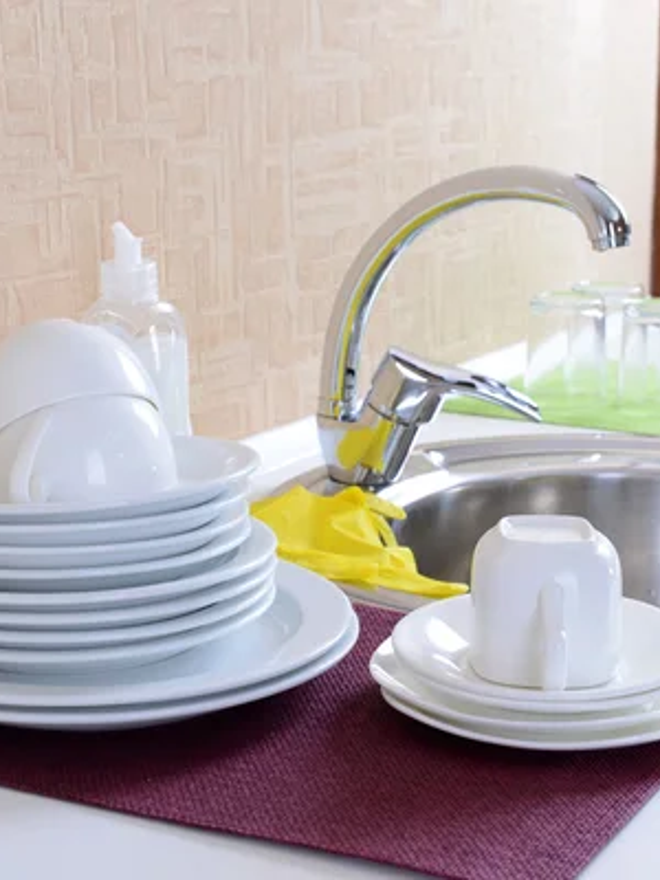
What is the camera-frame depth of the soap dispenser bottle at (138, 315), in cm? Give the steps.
Edge pixels: (104, 260), (190, 435)
Physical size parallel to the image plane ≈ 14.6 cm
Size in the image = √((190 - 104)² + (435 - 260)²) = 195 px
Focal length ≈ 1680 px
Distance = focal length × physical size / size in the image = 1680 × 14.6 / 195 = 125.8 cm
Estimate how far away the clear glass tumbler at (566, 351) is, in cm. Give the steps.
Edge pixels: (567, 290), (567, 396)
Physical size parallel to the image plane ≈ 11.5 cm
Size in the image = 396 - 290 = 106 px
Distance = focal length × physical size / size in the image = 1680 × 11.5 / 106 = 182.3 cm
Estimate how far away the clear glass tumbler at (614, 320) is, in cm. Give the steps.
Edge pixels: (612, 282), (612, 360)
Physical size parallel to the image plane ≈ 8.7 cm
Size in the image = 360 - 282 = 78 px
Distance = focal length × physical size / size in the image = 1680 × 8.7 / 78 = 187.4 cm
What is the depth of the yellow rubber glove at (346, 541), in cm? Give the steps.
Edge pixels: (252, 505), (466, 590)
Physical size parallel to the image plane ≈ 17.9 cm
Size in the image = √((466 - 252)² + (590 - 505)²) = 230 px
Distance = focal length × physical size / size in the image = 1680 × 17.9 / 230 = 130.7 cm
